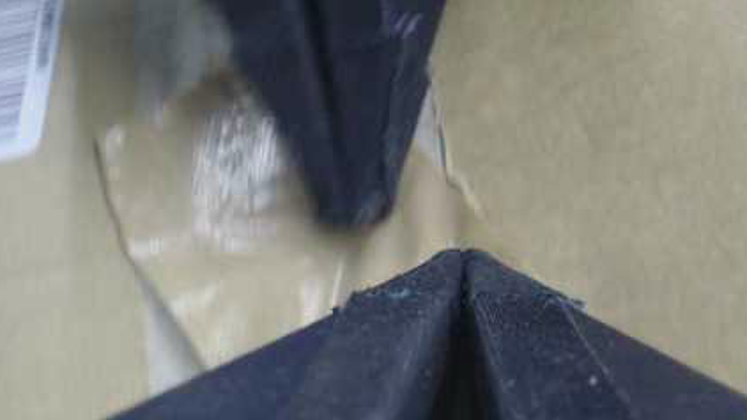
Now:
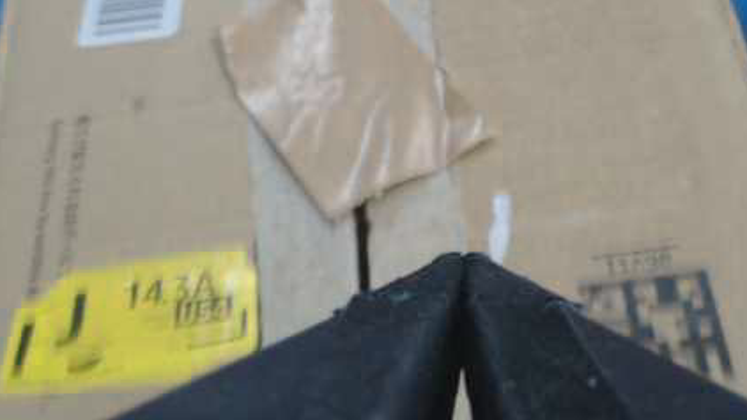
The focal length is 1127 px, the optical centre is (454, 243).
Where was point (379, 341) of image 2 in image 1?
on the gripper
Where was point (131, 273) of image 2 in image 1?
out of view
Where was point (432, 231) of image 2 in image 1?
hidden
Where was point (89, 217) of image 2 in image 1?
out of view
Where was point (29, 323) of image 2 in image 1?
out of view
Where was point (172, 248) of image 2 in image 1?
out of view
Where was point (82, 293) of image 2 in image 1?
out of view
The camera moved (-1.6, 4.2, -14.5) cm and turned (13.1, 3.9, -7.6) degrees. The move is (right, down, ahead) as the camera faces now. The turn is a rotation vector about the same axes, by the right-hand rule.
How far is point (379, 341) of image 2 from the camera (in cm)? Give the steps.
Same point in image 1: it moves with the camera, so can't triangulate
Estimated depth ~ 10.2 cm
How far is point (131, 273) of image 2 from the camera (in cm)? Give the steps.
Same point in image 1: out of view, so can't triangulate
Estimated depth ~ 26.8 cm
